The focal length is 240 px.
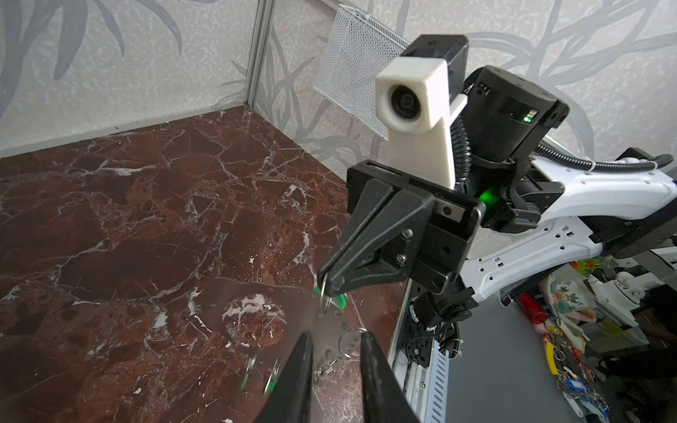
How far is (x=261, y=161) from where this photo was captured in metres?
0.648

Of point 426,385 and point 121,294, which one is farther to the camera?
point 426,385

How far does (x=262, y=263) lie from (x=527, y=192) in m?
0.419

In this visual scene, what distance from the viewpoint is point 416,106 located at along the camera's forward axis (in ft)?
0.428

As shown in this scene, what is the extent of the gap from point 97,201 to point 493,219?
1.928ft

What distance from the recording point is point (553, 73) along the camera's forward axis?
1.649 ft

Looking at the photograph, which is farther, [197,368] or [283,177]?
[283,177]

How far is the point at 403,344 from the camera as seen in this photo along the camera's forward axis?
47.9 centimetres

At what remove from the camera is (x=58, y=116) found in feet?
1.468

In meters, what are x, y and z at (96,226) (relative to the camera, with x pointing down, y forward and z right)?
(0.024, 0.378, -0.385)

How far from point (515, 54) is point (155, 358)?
2.710 feet

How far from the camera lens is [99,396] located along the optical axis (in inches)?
10.69

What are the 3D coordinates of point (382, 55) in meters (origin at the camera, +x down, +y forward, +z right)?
(-0.357, 0.585, 0.110)

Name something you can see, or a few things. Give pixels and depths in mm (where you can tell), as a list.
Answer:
- small split ring [323, 298]
- marble table [109, 220]: 392 mm

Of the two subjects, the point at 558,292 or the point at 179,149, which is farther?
the point at 558,292

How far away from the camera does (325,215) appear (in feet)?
2.050

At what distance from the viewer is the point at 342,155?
80.2 cm

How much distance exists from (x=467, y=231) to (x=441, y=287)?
0.140ft
